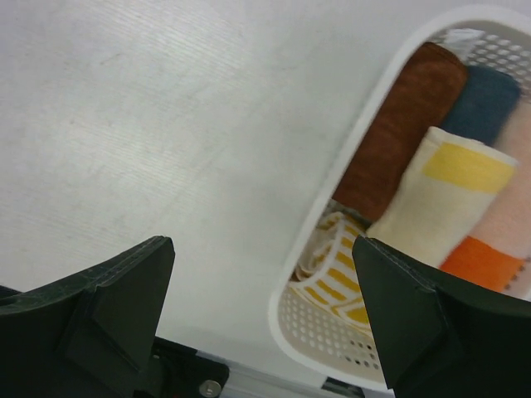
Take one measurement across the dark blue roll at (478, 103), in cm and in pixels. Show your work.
True span ≈ 4.7 cm
Edges: (459, 94), (508, 117)
Span in pixels = √((508 - 459)² + (117 - 94)²) = 54 px
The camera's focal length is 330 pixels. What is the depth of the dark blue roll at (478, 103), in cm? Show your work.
Depth = focal length · true span / span in pixels = 330 · 4.7 / 54 = 28.7 cm
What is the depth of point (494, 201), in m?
0.288
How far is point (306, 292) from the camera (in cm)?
30.9
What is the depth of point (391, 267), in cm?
10.5
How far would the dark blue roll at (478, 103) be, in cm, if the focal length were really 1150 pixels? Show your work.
Depth = focal length · true span / span in pixels = 1150 · 4.7 / 54 = 100.1 cm
